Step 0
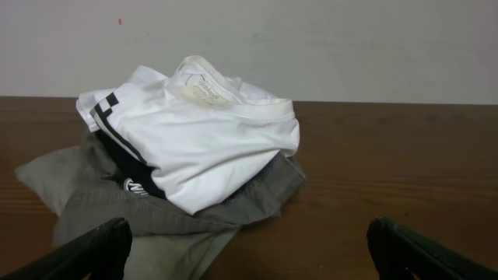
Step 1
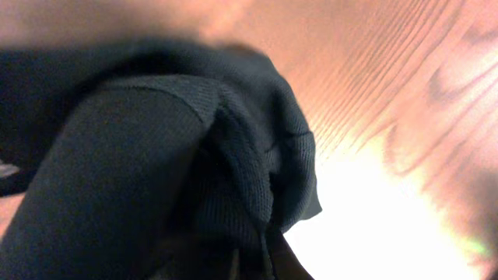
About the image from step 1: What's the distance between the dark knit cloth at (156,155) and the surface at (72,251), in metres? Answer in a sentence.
In the real scene, the dark knit cloth at (156,155) and the surface at (72,251) are separated by 0.041 metres, point to point.
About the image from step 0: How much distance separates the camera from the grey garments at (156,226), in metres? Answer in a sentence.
The grey garments at (156,226) lie at roughly 0.235 metres from the camera.
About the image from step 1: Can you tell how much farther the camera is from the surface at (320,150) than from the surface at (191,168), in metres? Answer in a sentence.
The offset in depth of the surface at (320,150) relative to the surface at (191,168) is 0.126 metres.
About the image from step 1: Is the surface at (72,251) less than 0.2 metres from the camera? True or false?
true
